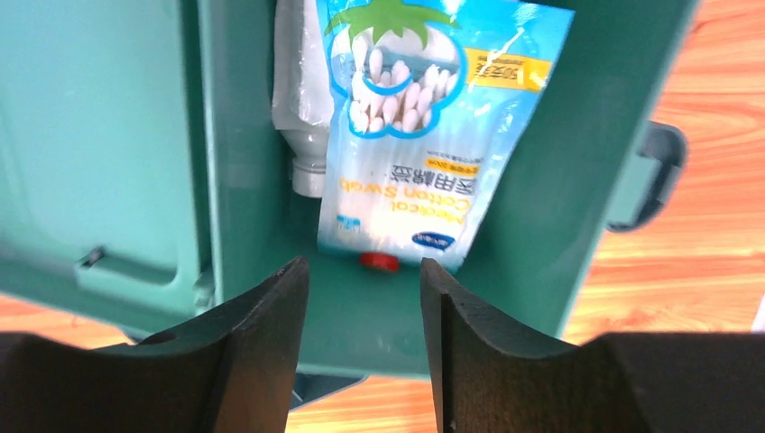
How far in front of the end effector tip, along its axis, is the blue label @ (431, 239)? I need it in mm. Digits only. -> 54
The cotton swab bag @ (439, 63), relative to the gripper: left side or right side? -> right
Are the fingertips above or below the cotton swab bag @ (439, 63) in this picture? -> below
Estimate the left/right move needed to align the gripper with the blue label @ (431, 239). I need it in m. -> 0.036 right
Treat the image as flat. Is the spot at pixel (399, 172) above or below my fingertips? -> above
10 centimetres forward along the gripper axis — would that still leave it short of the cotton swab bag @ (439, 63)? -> no
